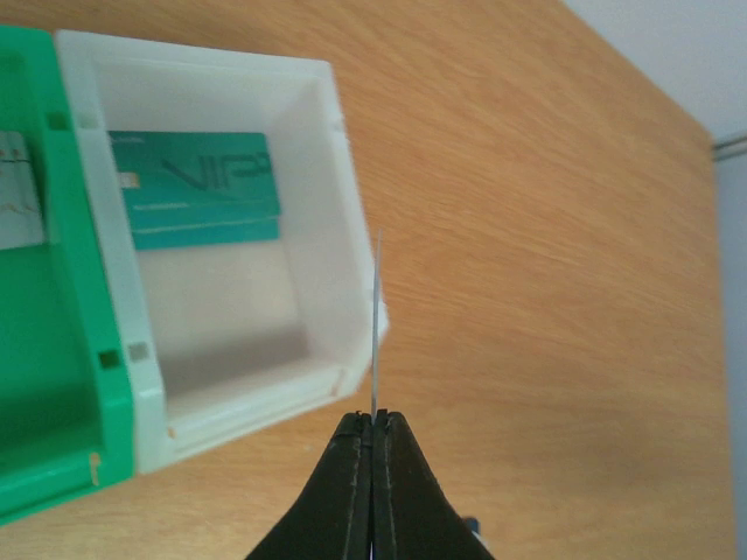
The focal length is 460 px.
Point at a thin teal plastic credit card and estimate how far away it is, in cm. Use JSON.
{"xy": [195, 187], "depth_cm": 25.6}
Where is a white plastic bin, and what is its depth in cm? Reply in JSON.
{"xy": [248, 335], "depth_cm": 27.1}
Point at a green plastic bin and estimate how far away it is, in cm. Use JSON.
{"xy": [65, 399], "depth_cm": 21.5}
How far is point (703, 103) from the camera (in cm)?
67.0
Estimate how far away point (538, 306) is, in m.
0.430
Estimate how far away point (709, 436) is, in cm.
59.3
